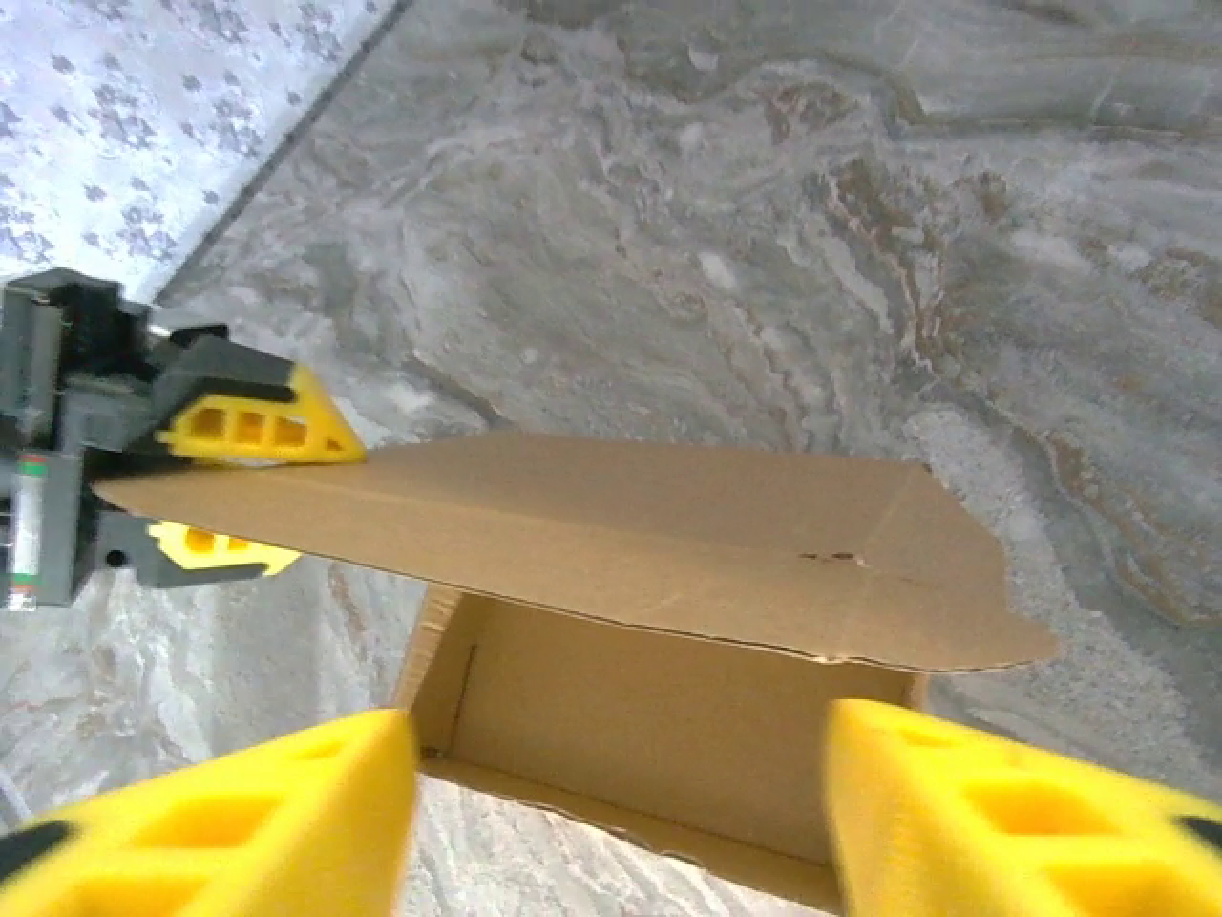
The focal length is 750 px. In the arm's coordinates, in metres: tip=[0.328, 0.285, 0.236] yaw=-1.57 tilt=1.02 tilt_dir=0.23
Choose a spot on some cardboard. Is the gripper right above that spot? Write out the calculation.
Cardboard: pixel (715, 619)
Spot straight below the gripper: (839, 842)
Error right in the picture ≈ 0.006 m (measured parallel to the ground, though from here the point appears left of the landing spot)
Error up in the picture ≈ 0.025 m
Picture right, in the arm's axes = (cos(yaw), sin(yaw)) = (cos(-1.57), sin(-1.57)) = (0.001, -1.000)
Picture up, in the arm's axes = (-sin(yaw), cos(yaw)) = (1.000, 0.001)
Move = error right × picture right + error up × picture up = 0.006 × (0.001, -1.000) + 0.025 × (1.000, 0.001) = (0.025, -0.006) m
New position = tip + move = (0.328, 0.285) + (0.025, -0.006) = (0.353, 0.279) m
Distance to move = √(0.025² + (-0.006)²) = 0.026 m
Lined up (within 0.02 m)? 0.026 ≥ 0.02, so no
